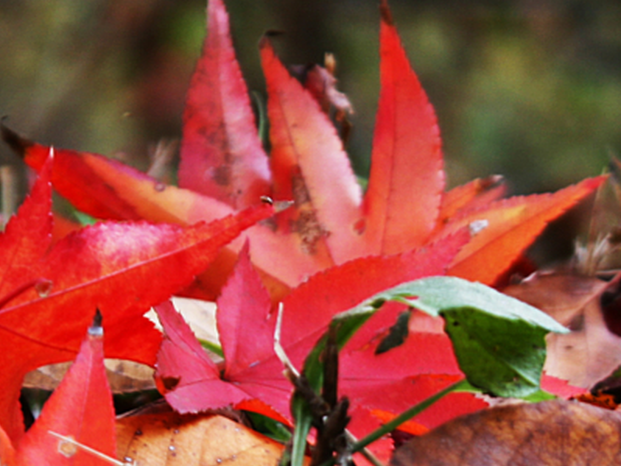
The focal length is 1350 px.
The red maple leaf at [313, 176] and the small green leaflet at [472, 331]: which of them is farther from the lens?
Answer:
the red maple leaf
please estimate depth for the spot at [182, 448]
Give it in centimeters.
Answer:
16.6 centimeters
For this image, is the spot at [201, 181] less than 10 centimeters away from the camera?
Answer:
no
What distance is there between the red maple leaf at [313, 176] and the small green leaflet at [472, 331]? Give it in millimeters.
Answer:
57 millimeters
